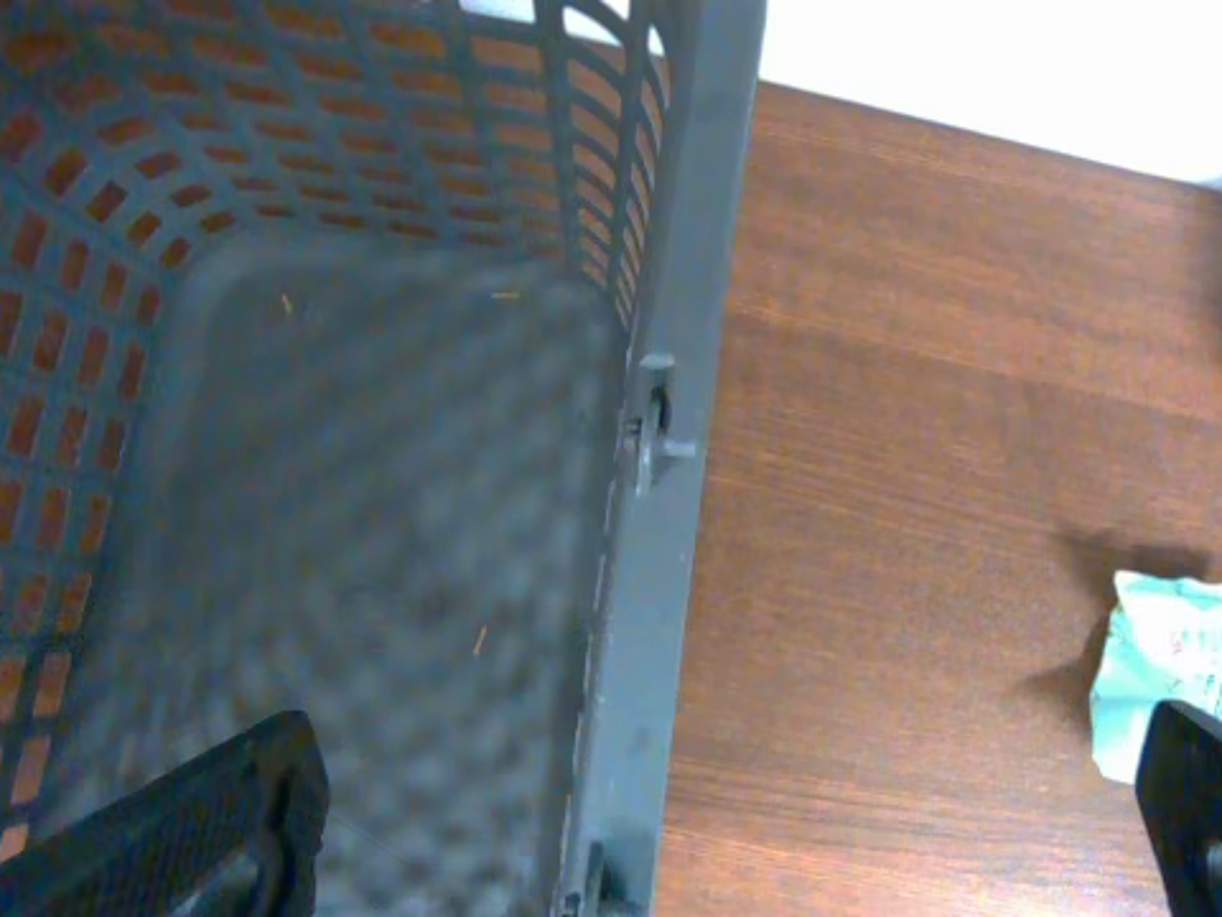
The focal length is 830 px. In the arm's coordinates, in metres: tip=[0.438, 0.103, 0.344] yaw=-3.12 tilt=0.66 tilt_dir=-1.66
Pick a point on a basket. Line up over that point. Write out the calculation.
Basket: at (324, 230)
Where the gripper would land: (678, 653)
Offset right in the picture ≈ -0.193 m
Offset up in the picture ≈ 0.218 m
Picture right, in the arm's axes = (cos(yaw), sin(yaw)) = (cos(-3.12), sin(-3.12)) = (-1.000, -0.022)
Picture up, in the arm's axes = (-sin(yaw), cos(yaw)) = (0.022, -1.000)
Move = offset right × picture right + offset up × picture up = -0.193 × (-1.000, -0.022) + 0.218 × (0.022, -1.000) = (0.198, -0.214) m
Target = tip + move = (0.438, 0.103) + (0.198, -0.214) = (0.636, -0.111) m
Length of the move = √(0.198² + (-0.214)²) = 0.292 m
Already lined up (within 0.02 m)? 0.292 ≥ 0.02, so no
